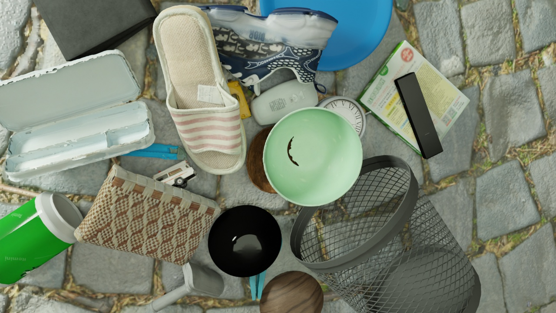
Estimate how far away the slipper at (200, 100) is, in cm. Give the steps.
Opposite edges: (168, 7), (227, 174)
Real size parallel to the image plane ≈ 25.7 cm
Size in pixels = √((227 - 168)² + (174 - 7)²) = 177 px
Focal length ≈ 400 px
Depth = focal length × real size / size in pixels = 400 × 25.7 / 177 = 58.1 cm
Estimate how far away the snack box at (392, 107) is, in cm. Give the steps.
Opposite edges: (377, 69), (448, 130)
Real size parallel to the image plane ≈ 16.6 cm
Size in pixels = √((448 - 377)² + (130 - 69)²) = 94 px
Depth = focal length × real size / size in pixels = 400 × 16.6 / 94 = 70.6 cm
